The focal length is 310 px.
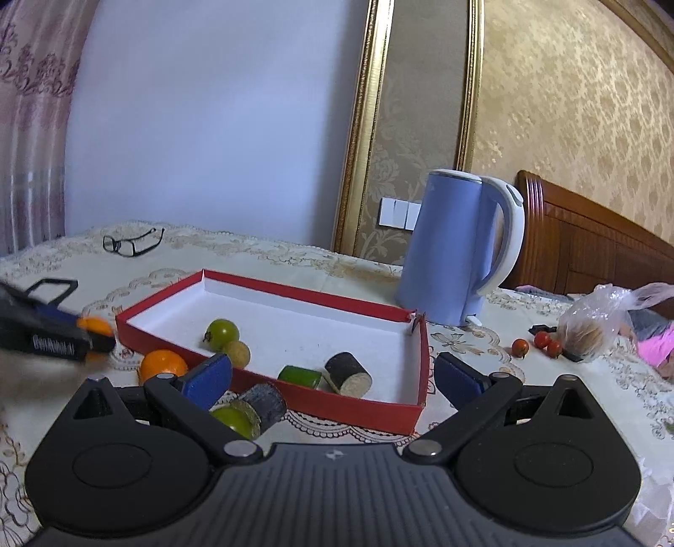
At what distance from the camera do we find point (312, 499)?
1.70 inches

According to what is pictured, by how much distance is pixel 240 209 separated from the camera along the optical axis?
1048 mm

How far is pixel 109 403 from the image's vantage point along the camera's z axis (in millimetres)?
62

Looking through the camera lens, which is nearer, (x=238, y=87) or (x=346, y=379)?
(x=346, y=379)

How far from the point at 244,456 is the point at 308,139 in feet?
3.477

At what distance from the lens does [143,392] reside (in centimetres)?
7.9

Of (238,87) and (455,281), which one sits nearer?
(455,281)

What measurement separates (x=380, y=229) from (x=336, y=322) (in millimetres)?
639

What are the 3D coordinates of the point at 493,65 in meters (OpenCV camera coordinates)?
(0.590, -0.792, 0.847)

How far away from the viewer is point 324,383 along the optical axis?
28.8cm

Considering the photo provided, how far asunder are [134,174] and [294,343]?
1073 mm

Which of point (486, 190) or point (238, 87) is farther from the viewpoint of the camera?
point (238, 87)

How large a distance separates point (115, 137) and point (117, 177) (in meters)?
0.168

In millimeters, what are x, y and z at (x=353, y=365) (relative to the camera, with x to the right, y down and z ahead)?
(17, 74, 269)

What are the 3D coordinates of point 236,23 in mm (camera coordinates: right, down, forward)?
(-354, -943, 823)

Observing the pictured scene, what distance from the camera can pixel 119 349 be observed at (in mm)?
275

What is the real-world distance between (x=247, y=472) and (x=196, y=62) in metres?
1.268

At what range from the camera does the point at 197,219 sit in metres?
1.051

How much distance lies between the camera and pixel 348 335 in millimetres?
383

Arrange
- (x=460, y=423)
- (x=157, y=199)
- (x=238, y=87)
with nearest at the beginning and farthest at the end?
(x=460, y=423) < (x=238, y=87) < (x=157, y=199)

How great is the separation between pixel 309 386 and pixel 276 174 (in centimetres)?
90.8

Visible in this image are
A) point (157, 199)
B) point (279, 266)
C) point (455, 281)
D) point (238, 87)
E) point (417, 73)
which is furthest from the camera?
point (157, 199)

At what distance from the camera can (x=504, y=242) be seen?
1.229ft
